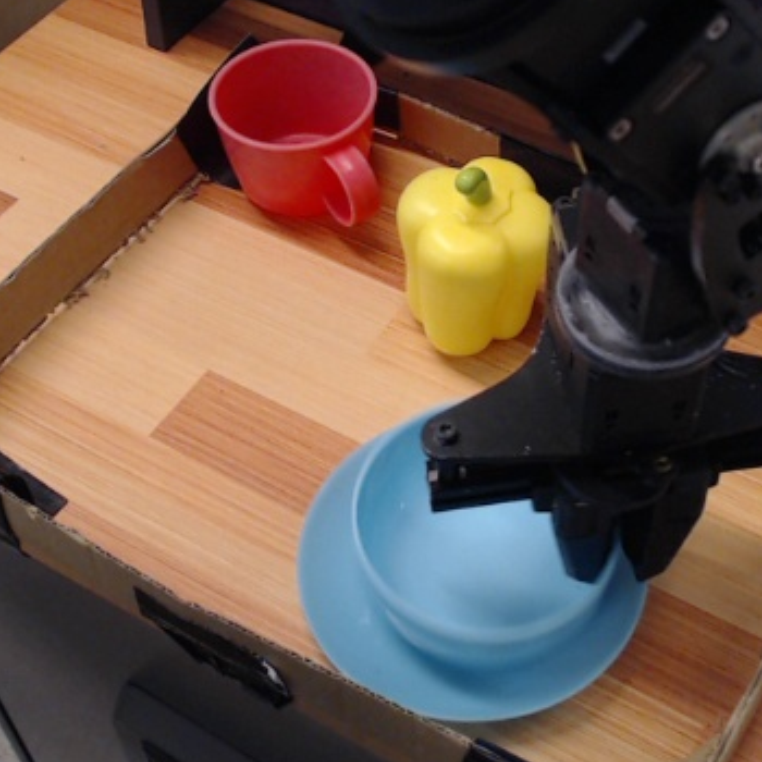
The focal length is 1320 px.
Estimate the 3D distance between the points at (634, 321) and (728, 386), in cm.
6.3
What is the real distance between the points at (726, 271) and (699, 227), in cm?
1.8
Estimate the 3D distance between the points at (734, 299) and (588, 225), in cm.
3.4
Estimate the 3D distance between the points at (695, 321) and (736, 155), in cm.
6.2
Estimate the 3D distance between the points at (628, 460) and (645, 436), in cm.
0.8
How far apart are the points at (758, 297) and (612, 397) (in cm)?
4.6
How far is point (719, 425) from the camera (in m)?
0.321
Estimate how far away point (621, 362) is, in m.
0.279
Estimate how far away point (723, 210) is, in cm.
23.6
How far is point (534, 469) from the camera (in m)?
0.335
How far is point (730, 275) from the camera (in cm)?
25.5
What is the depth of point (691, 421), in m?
0.313
